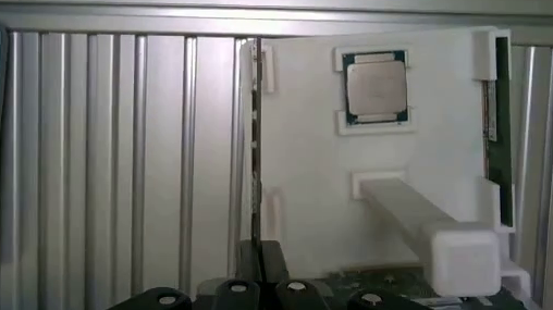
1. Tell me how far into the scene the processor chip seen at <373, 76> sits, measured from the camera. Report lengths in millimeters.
Around 308 millimeters.
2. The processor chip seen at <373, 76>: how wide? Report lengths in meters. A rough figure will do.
0.04 meters wide.
